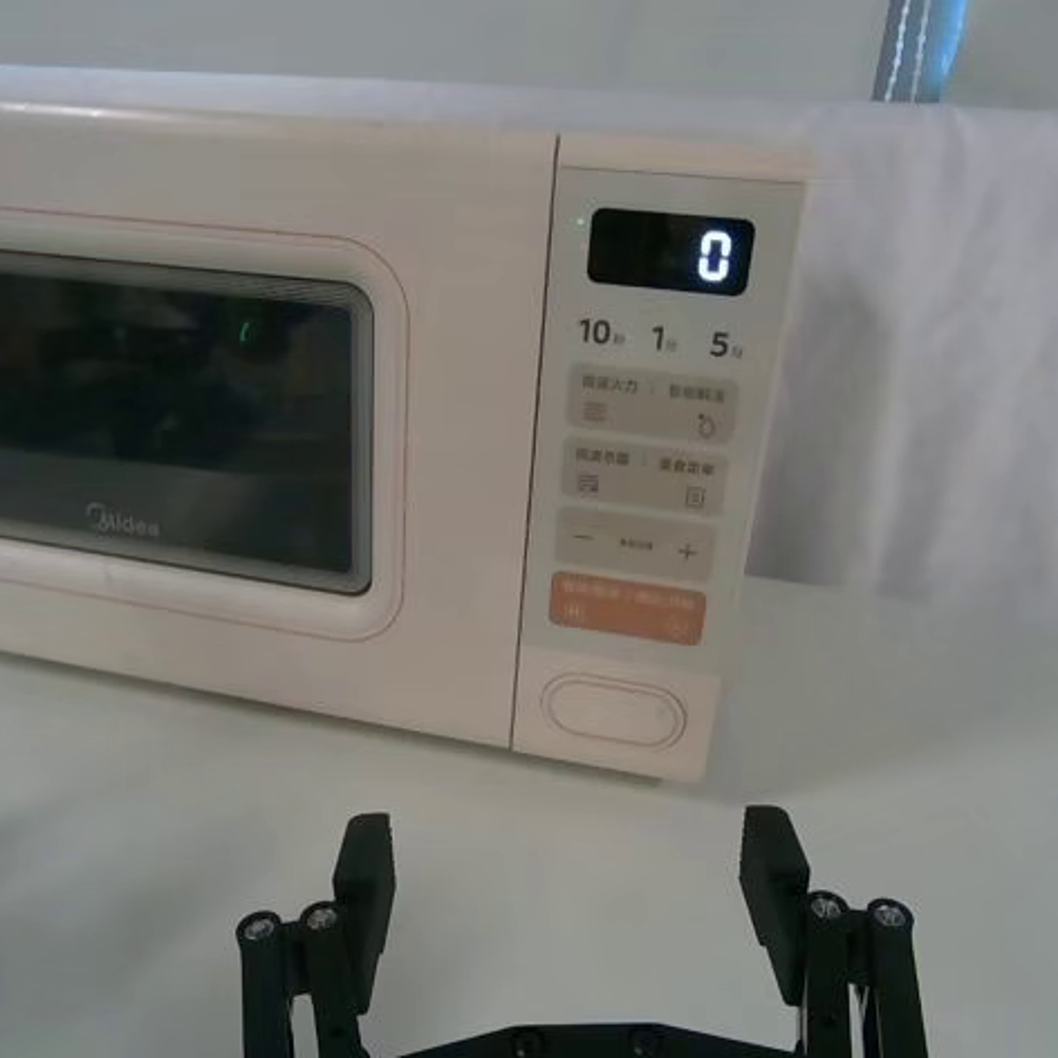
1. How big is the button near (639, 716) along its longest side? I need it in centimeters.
About 5.7 cm.
